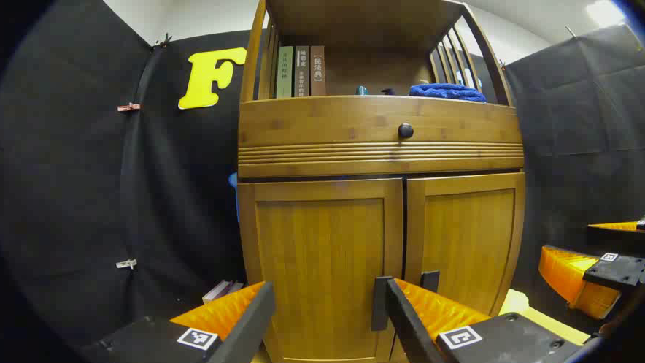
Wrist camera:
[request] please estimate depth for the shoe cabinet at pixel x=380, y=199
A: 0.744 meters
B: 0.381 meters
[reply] B: 0.381 meters
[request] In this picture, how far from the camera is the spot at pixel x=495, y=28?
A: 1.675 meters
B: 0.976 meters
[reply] B: 0.976 meters
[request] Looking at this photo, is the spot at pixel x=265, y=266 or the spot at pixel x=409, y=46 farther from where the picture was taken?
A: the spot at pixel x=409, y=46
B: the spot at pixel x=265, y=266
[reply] A: the spot at pixel x=409, y=46
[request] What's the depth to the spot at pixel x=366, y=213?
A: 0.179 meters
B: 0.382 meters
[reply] B: 0.382 meters
